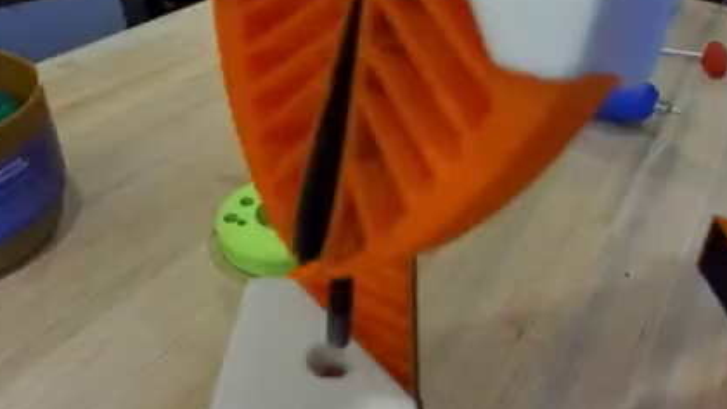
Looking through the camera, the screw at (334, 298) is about 6 in away.
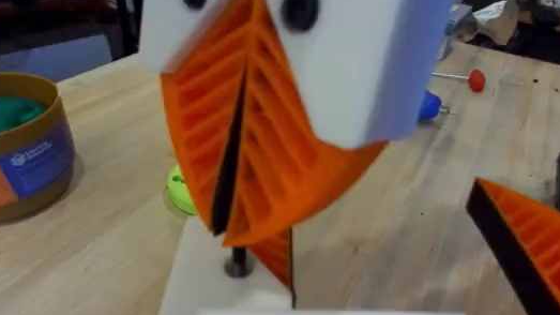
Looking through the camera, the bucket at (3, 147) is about 13 in away.
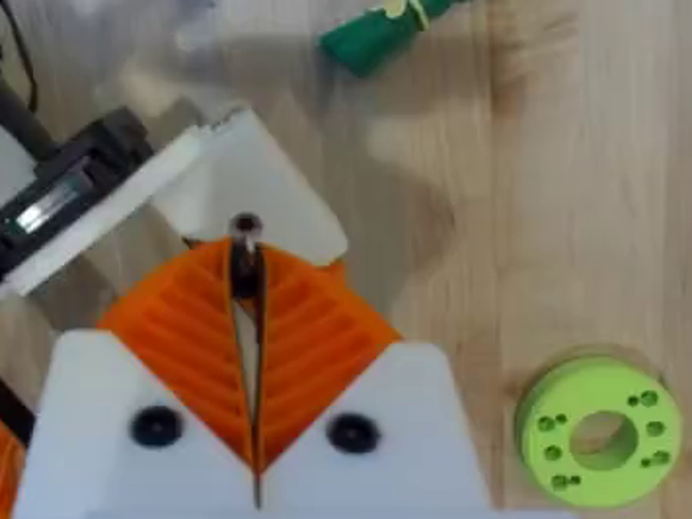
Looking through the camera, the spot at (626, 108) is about 16 in away.
